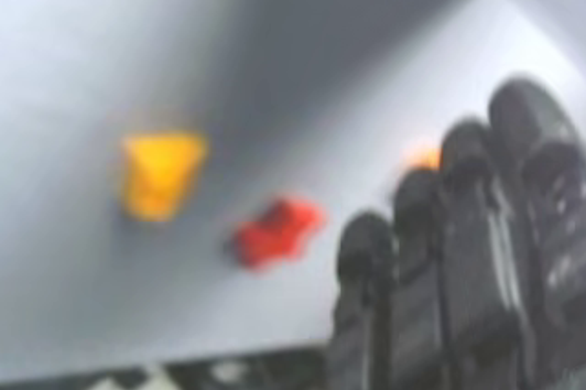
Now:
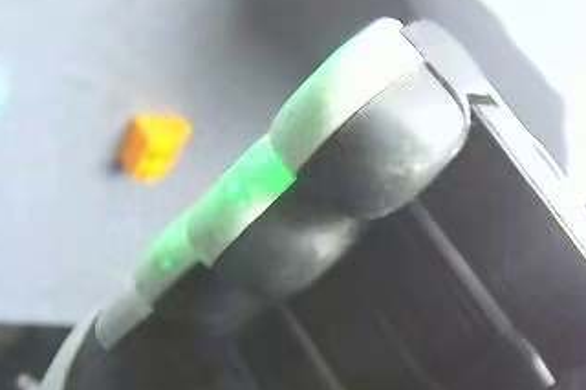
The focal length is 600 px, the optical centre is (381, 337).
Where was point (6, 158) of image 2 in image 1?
out of view
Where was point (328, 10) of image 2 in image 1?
out of view
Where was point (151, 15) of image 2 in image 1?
[122, 13]
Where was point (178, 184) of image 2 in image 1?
[200, 209]
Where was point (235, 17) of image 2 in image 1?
out of view
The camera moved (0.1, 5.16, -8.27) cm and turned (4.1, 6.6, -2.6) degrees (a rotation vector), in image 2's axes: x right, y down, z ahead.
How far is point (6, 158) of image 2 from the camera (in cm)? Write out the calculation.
Same point in image 1: out of view, so can't triangulate
Depth by eye: about 31.1 cm
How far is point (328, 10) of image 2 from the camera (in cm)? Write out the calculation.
Same point in image 1: out of view, so can't triangulate
Depth by eye: about 35.5 cm
